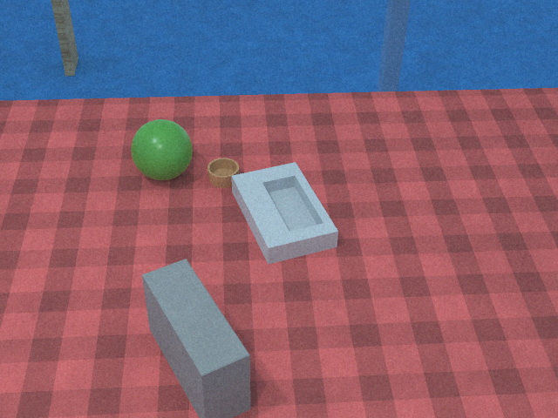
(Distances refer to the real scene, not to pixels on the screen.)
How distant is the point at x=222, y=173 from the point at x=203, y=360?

31.9cm

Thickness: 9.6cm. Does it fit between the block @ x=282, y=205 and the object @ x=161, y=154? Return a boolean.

false

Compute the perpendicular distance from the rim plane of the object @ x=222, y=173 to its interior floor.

1.2cm

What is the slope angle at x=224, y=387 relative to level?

90°

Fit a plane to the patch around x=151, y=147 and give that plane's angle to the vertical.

40°

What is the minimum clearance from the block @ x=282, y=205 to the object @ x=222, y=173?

0.6cm

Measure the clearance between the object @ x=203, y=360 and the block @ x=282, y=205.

9.6cm

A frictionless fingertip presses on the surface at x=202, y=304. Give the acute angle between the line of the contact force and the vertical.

0°

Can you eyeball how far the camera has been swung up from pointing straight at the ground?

49°

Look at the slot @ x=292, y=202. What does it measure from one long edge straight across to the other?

3.7cm

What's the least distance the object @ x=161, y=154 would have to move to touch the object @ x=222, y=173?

2.0cm

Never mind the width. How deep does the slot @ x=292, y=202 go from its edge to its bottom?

1.6cm

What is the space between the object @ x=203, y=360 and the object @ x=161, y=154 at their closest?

17.8cm

